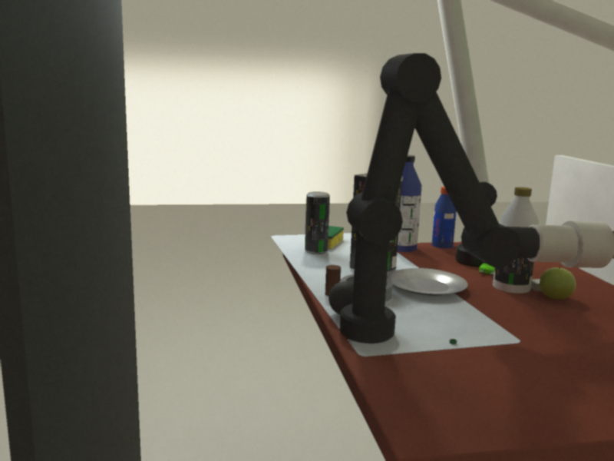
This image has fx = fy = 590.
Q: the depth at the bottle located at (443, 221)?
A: around 138.6 cm
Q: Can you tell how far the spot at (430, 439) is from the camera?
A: around 64.1 cm
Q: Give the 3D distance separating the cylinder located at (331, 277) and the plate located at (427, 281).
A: around 21.3 cm
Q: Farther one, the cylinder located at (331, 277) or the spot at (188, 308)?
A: the spot at (188, 308)
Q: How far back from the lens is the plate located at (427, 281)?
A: around 114.6 cm
